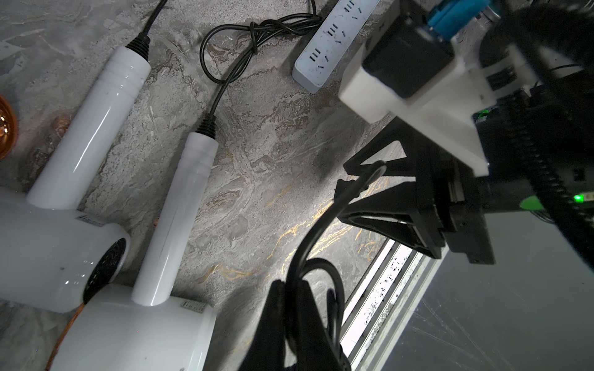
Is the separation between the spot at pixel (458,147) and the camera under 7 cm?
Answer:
No.
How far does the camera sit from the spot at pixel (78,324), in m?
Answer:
0.171 m.
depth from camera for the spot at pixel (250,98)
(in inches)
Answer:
10.6 in.
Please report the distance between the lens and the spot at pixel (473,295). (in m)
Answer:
0.314 m.
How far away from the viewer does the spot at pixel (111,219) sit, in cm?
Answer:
23.1 cm.
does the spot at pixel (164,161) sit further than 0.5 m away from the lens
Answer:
No.
